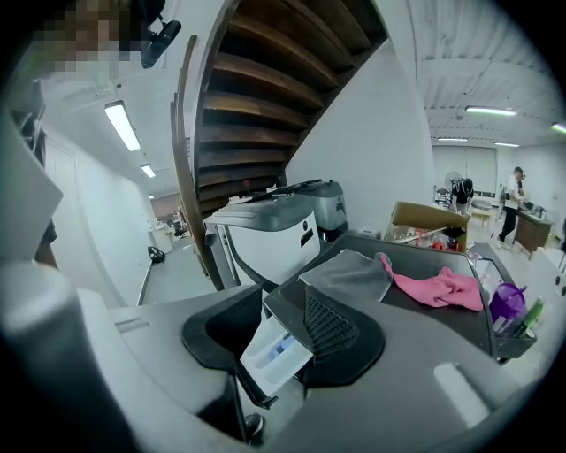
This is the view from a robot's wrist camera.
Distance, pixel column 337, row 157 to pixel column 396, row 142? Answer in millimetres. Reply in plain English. The distance from pixel column 337, row 157 to pixel column 396, row 142 is 618 millimetres.
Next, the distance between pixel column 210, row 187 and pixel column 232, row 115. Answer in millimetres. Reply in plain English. The straight-line distance between pixel column 210, row 187 and pixel column 232, row 115 is 948 millimetres.
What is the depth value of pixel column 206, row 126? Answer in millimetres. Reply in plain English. Measured from the camera, pixel column 206, row 126 is 854 millimetres away.
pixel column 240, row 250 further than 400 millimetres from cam Yes.
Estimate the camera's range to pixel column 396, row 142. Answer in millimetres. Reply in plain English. The distance between the lens and pixel column 396, row 142 is 883 millimetres.
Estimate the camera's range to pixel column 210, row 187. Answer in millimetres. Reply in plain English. Pixel column 210, row 187 has a depth from the camera of 1538 millimetres.
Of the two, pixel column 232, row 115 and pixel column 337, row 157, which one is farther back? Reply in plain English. In terms of distance to the camera, between pixel column 232, row 115 and pixel column 337, row 157 the larger belongs to pixel column 337, row 157.
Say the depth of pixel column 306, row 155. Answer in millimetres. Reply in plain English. Along the camera's viewing axis, pixel column 306, row 155 is 1591 millimetres out.
